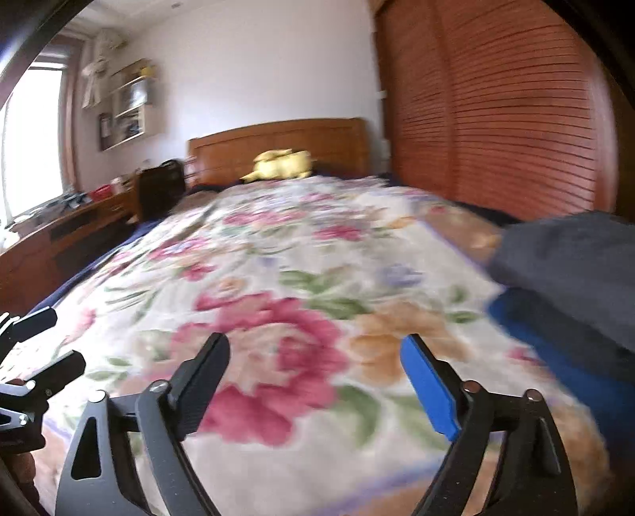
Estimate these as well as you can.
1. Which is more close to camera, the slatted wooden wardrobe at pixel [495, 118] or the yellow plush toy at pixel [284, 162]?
The slatted wooden wardrobe.
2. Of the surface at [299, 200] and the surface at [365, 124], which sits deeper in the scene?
The surface at [365, 124].
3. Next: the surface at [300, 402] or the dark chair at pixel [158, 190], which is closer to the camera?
The surface at [300, 402].
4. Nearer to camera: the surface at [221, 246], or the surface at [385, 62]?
The surface at [221, 246].
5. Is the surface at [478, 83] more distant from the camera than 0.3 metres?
Yep.
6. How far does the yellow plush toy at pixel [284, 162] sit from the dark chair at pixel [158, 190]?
~0.839 metres.
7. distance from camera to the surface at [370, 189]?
~1.182 metres.
